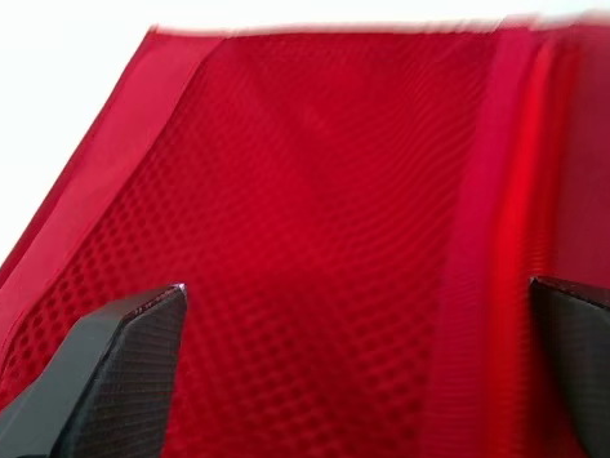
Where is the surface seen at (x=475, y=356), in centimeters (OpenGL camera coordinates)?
(3.1, -2.3, -9.0)

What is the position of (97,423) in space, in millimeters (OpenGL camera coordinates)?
(-25, -24, -61)

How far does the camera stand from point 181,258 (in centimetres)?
12.7

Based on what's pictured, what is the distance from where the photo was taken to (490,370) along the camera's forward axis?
8.8 cm

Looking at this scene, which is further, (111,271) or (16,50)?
(16,50)

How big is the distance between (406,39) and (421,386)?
0.107 metres

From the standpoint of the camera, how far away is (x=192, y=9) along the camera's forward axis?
20.8 centimetres

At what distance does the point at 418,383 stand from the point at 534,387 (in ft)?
0.065

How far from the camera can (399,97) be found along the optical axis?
14.0cm

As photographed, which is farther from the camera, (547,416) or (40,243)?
(40,243)

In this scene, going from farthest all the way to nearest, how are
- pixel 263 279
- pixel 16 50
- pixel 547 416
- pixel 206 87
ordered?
1. pixel 16 50
2. pixel 206 87
3. pixel 263 279
4. pixel 547 416

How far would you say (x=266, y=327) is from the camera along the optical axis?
0.108 m

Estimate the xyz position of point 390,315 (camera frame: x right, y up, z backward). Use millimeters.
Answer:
(17, -18, -101)

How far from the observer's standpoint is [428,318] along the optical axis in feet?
0.322

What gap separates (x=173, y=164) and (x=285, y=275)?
55mm

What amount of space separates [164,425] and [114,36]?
0.588 feet

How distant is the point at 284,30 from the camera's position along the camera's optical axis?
0.579 feet

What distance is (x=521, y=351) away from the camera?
0.089m

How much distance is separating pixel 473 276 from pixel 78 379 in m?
0.073

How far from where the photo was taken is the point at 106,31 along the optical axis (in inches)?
8.54

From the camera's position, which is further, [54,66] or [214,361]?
[54,66]

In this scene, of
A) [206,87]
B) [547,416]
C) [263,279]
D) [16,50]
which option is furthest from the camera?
[16,50]

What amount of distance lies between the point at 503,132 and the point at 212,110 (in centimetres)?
8.5
